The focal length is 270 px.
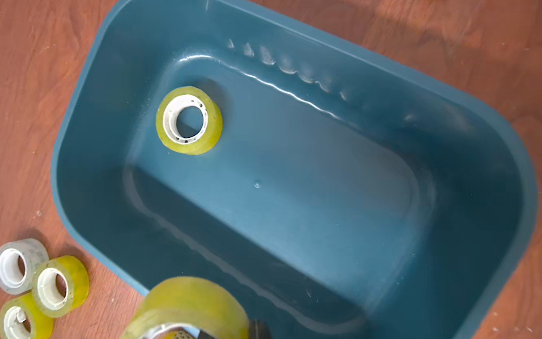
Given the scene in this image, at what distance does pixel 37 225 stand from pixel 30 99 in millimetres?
116

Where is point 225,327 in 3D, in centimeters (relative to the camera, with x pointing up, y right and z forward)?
(-4.4, -1.4, 7.7)

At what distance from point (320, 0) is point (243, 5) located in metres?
0.085

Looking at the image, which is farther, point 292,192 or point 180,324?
point 292,192

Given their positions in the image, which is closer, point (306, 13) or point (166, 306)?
point (166, 306)

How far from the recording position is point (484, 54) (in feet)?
0.642

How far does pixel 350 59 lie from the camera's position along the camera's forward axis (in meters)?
0.145

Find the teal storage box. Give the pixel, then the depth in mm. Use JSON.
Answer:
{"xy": [364, 199], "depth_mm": 195}

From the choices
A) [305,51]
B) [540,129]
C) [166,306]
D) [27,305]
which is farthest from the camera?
[27,305]

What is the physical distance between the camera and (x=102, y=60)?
0.553ft

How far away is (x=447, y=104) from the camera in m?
0.137

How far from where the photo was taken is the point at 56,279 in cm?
23.1

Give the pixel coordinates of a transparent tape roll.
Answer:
(155, 323)

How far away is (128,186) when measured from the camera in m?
0.216

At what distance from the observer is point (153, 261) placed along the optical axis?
0.172 metres

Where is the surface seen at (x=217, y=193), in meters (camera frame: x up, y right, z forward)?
(-0.018, -0.044, 0.210)

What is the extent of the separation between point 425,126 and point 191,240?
174mm

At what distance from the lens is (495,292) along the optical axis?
0.126 m

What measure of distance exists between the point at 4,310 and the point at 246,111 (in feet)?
0.936
